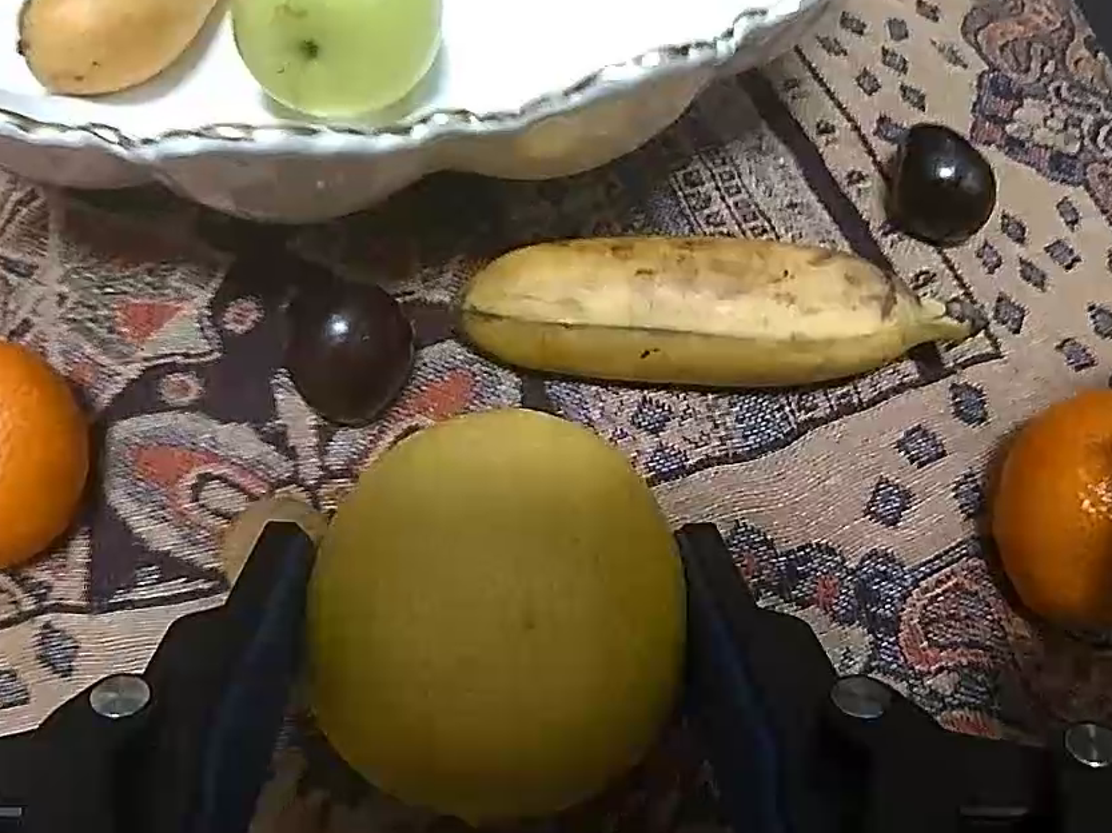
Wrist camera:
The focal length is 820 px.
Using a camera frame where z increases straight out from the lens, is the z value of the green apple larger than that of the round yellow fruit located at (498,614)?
Yes
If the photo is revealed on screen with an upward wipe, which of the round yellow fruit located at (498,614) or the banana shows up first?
The round yellow fruit
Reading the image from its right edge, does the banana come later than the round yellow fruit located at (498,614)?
No
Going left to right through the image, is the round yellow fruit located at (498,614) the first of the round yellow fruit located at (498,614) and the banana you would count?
Yes
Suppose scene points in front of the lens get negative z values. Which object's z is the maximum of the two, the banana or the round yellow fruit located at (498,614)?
The round yellow fruit
